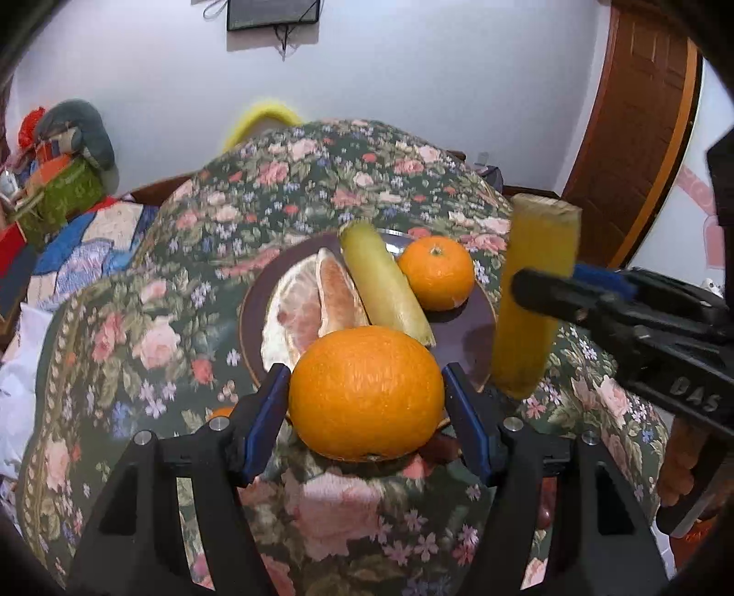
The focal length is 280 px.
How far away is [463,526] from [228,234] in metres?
0.402

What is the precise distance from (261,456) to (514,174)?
2154mm

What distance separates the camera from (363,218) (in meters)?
0.371

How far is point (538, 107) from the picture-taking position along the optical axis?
1.279 meters

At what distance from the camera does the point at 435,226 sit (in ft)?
1.128

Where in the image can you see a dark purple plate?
[464,330]

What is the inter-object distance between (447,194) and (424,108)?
116.7 centimetres

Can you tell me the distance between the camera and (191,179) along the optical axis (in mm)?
475

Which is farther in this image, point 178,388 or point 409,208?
point 409,208

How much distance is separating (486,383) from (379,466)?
0.093 metres

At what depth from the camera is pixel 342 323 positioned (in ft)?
0.580

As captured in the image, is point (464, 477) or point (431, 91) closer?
point (464, 477)

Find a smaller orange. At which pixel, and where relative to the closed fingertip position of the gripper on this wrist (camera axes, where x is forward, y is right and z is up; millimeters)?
(436,273), offset (68, 49, 51)

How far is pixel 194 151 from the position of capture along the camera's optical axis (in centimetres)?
107.4

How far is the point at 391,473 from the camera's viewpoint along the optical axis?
13.9cm

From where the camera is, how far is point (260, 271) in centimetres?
22.3

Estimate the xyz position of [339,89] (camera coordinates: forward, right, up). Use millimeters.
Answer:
(1074, -136, 981)

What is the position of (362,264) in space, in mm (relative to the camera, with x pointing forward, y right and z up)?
(202, -4, 23)

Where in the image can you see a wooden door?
[638, 124]

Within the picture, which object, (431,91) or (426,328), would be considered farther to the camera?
(431,91)
